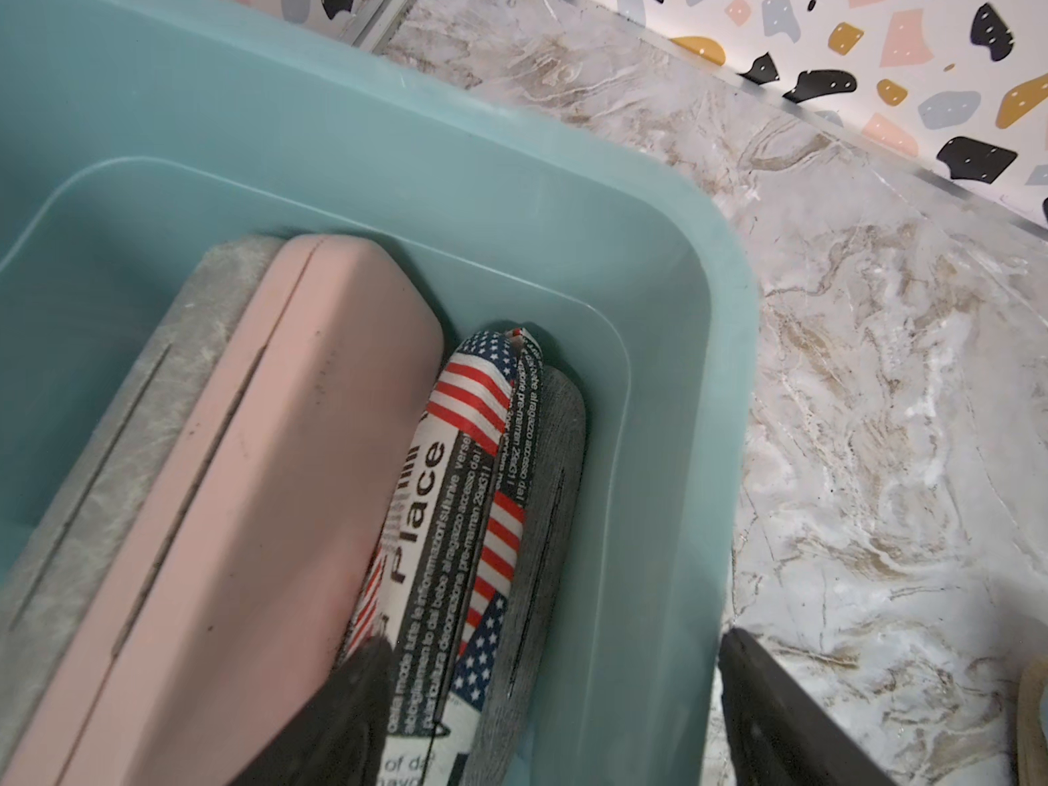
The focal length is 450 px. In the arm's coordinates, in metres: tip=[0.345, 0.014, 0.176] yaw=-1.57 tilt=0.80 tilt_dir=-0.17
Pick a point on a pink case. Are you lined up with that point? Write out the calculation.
Pink case: at (170, 698)
Where the gripper would land, going straight down: (519, 615)
Gap right in the picture ≈ -0.085 m
Gap up in the picture ≈ -0.010 m
Picture right, in the arm's axes = (cos(yaw), sin(yaw)) = (cos(-1.57), sin(-1.57)) = (0.001, -1.000)
Picture up, in the arm's axes = (-sin(yaw), cos(yaw)) = (1.000, 0.001)
Move = gap right × picture right + gap up × picture up = -0.085 × (0.001, -1.000) + (-0.010) × (1.000, 0.001) = (-0.010, 0.085) m
Target = tip + move = (0.345, 0.014) + (-0.010, 0.085) = (0.335, 0.099) m
Distance to move = √((-0.010)² + 0.085²) = 0.086 m
Lined up (within 0.02 m)? 0.086 ≥ 0.02, so no
